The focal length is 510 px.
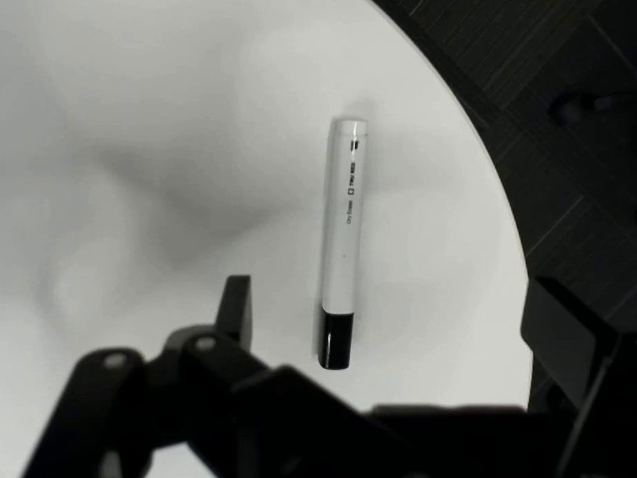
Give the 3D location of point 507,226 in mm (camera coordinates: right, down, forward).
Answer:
(107, -7, 294)

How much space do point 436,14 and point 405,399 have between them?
33.97 inches

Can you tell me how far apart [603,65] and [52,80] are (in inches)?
45.15

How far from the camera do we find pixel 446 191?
0.28 metres

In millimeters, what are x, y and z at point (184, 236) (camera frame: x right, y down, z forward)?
(-71, -1, 266)

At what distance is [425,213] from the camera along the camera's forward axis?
28.3 cm

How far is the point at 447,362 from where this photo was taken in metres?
0.32

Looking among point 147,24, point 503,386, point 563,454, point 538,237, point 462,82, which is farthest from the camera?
point 538,237

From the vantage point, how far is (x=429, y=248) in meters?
0.29

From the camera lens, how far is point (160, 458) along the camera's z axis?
0.30m

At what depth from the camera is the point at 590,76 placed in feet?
3.56

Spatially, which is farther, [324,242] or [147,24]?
[324,242]

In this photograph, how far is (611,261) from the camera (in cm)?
123.4

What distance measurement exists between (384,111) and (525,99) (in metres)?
0.93

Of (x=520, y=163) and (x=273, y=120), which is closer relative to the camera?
(x=273, y=120)

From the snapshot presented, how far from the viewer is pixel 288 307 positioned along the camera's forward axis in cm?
28.9

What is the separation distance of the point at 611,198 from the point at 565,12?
426 mm

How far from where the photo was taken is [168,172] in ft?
0.83

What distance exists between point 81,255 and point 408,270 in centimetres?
17.8

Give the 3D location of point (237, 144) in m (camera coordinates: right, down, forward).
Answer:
(-0.042, -0.048, 0.256)

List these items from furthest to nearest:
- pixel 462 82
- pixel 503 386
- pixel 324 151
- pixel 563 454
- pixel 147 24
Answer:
pixel 462 82 → pixel 503 386 → pixel 324 151 → pixel 147 24 → pixel 563 454

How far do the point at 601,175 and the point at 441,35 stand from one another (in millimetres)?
496

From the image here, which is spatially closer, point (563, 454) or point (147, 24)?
point (563, 454)
